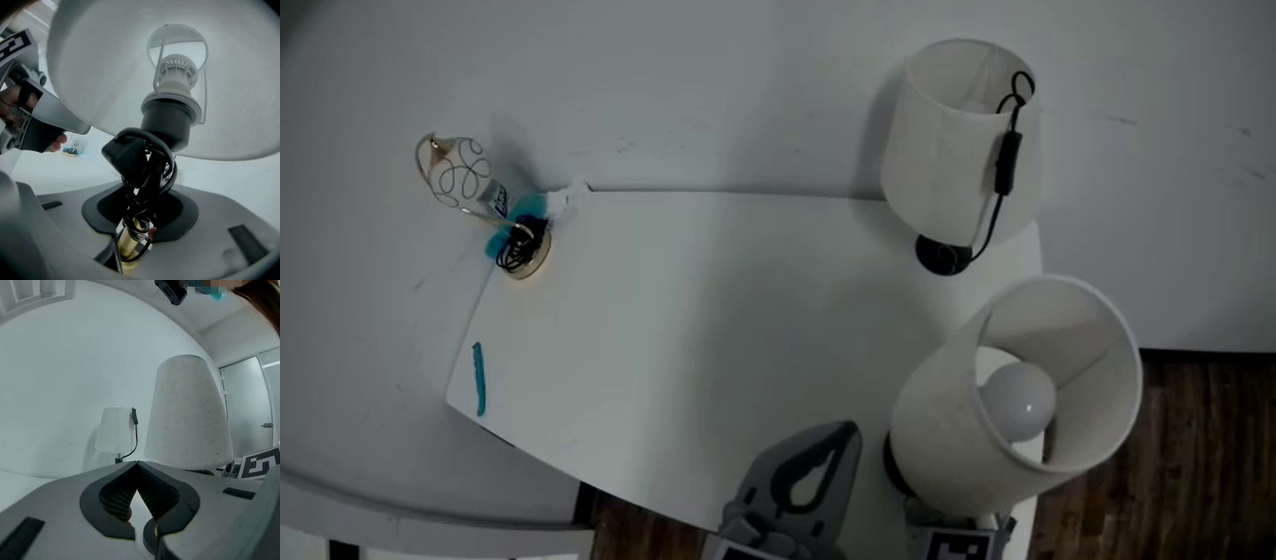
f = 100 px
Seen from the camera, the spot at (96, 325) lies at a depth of 18.5 inches.
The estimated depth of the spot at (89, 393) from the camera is 18.6 inches.
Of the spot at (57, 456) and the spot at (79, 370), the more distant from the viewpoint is the spot at (79, 370).
